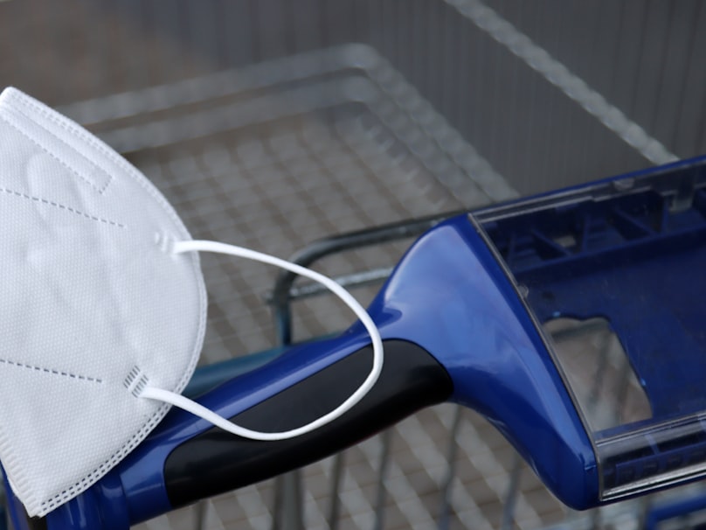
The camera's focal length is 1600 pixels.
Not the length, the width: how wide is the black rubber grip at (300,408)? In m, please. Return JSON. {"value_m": 0.029}
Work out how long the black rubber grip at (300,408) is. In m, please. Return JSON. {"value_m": 0.110}
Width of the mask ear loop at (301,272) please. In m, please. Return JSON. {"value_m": 0.070}
